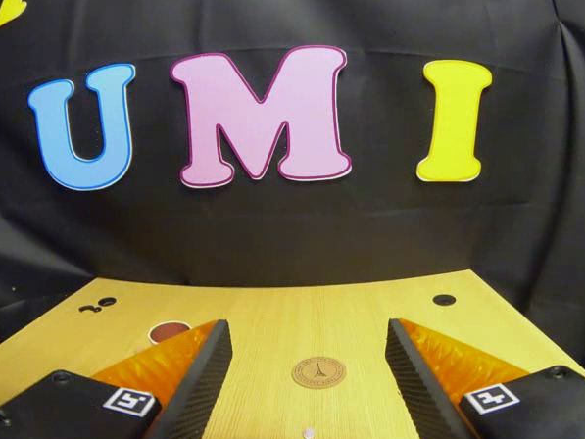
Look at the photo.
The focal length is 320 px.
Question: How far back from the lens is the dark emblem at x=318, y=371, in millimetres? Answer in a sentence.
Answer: The distance from the camera to the dark emblem at x=318, y=371 is 465 mm.

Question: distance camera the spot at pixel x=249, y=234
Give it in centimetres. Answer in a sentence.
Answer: From where the picture was taken, the spot at pixel x=249, y=234 is about 70.7 cm away.

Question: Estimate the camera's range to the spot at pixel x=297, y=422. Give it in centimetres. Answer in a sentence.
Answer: The spot at pixel x=297, y=422 sits 35.7 cm from the camera.

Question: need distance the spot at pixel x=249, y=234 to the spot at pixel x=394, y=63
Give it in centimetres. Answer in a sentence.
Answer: The segment joining the spot at pixel x=249, y=234 and the spot at pixel x=394, y=63 has a length of 52.6 cm.

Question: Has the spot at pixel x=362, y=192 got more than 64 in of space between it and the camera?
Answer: No

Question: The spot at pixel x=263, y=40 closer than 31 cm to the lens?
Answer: No

